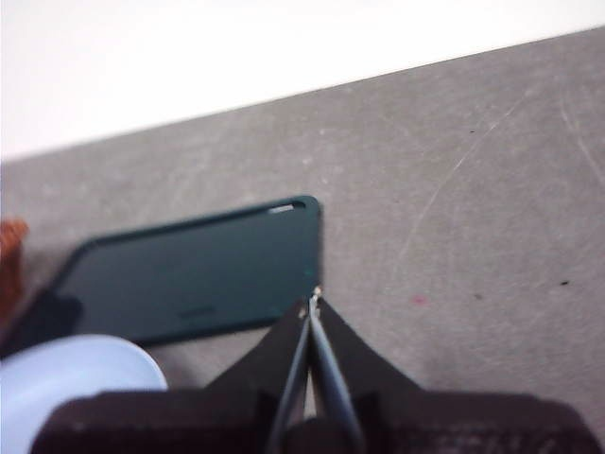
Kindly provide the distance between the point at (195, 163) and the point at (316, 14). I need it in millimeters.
Straight line: 307 mm.

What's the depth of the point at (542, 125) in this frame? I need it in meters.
Around 0.444 m.

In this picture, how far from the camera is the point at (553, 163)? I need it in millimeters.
Somewhere near 384 mm.

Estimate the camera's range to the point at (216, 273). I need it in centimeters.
The depth is 36.0 cm.

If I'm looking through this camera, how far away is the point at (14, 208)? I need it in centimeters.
Roughly 61.8 cm from the viewpoint.

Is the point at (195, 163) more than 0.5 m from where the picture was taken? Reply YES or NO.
YES.

